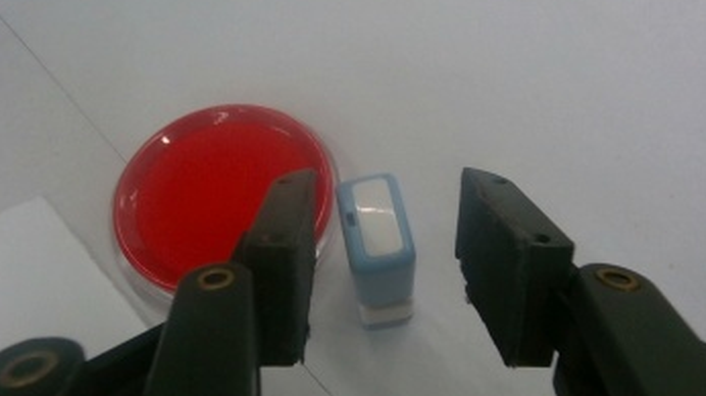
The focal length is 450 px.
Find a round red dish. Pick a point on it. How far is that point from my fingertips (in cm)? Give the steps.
Where the fingertips would meet: pixel (383, 207), depth ≈ 11.2 cm
Round red dish: pixel (203, 170), depth ≈ 15.9 cm
Forward = object depth − fingertip depth = 15.9 − 11.2 = 4.7 cm
Right of the fingertips ≈ -6.1 cm
Down from the fingertips ≈ -1.0 cm
Total distance = √(forward² + right² + down²) = √(4.7² + (-6.1)² + (-1.0)²) = 7.8 cm
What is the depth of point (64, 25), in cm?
21.9
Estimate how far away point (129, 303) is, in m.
0.148
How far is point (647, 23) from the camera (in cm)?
21.4
